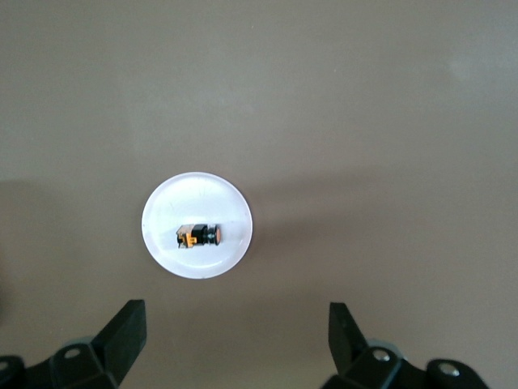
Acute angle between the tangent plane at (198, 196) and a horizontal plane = 2 deg
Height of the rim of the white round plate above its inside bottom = 15mm
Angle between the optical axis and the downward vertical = 10 deg
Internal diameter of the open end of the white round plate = 174mm
